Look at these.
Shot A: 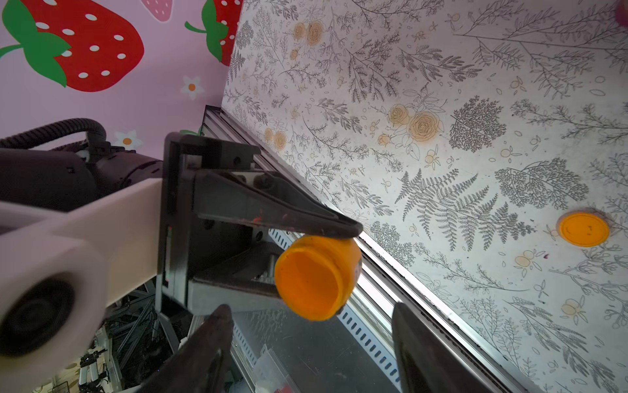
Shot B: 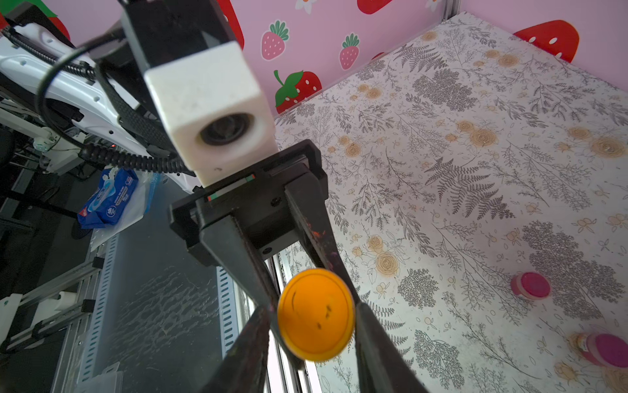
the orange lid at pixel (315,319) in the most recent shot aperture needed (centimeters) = 3.1
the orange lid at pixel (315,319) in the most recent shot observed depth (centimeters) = 8.4
